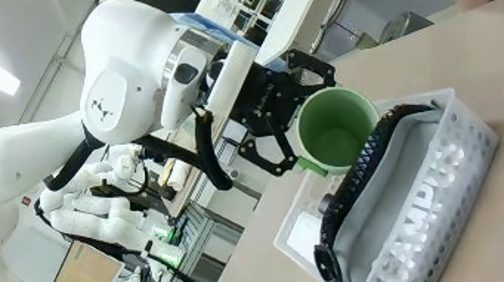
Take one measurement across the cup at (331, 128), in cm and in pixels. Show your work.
Physical size ≈ 9.7 cm
Opposite edges: (312, 168), (351, 90)
Apparent size = √((351 - 312)² + (168 - 90)²) = 87 px
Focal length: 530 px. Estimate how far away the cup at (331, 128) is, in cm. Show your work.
Depth = focal length · physical size / apparent size = 530 · 9.7 / 87 = 59.1 cm
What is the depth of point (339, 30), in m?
3.097
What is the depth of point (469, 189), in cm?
43.4
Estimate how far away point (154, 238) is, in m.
2.444
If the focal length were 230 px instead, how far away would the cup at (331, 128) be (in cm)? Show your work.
Depth = focal length · physical size / apparent size = 230 · 9.7 / 87 = 25.6 cm
